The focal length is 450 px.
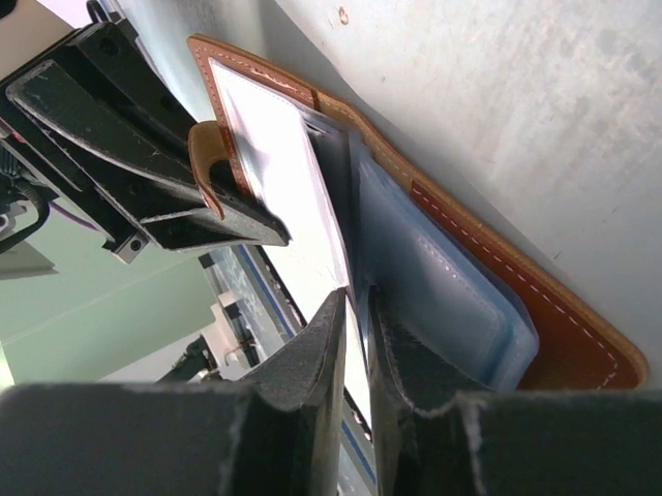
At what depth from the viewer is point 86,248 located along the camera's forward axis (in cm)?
158.8

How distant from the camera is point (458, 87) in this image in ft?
0.267

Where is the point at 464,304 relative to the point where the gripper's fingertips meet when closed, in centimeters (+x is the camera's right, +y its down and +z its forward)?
(2.3, -0.4, -4.5)

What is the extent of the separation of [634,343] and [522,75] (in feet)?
0.156

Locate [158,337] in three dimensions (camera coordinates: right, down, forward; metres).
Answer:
(-0.754, 0.393, 2.011)

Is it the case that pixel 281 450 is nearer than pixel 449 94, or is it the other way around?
pixel 281 450

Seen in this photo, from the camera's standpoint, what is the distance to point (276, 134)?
153 mm

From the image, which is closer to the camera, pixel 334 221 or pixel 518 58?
pixel 518 58

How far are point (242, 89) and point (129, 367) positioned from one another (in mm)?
2147

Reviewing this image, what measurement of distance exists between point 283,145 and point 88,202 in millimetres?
129

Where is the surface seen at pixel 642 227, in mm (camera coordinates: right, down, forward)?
(44, -3, 60)

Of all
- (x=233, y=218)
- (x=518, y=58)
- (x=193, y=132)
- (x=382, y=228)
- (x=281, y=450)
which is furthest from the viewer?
(x=233, y=218)

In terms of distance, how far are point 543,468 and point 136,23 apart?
484 mm

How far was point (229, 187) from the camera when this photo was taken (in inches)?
8.08

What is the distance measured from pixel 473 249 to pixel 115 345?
81.81 inches

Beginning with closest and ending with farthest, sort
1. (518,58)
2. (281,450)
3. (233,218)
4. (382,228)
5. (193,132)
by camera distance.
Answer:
(281,450), (518,58), (382,228), (193,132), (233,218)

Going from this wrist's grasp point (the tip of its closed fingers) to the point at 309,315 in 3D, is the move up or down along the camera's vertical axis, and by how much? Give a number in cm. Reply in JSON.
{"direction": "down", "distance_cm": 2.8}

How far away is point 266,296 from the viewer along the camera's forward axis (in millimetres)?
415

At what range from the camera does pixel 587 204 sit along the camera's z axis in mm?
67

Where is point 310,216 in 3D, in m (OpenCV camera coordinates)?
(-0.007, -0.012, 0.167)

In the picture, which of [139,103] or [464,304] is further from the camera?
[139,103]

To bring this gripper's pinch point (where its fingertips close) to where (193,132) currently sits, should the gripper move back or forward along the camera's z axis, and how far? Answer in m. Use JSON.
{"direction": "forward", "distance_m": 0.039}

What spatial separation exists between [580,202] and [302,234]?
0.131 m

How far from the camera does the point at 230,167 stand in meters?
0.204

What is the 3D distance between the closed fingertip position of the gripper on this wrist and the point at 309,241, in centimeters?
4.3

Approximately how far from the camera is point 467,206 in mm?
95

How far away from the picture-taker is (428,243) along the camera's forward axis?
10.8 cm
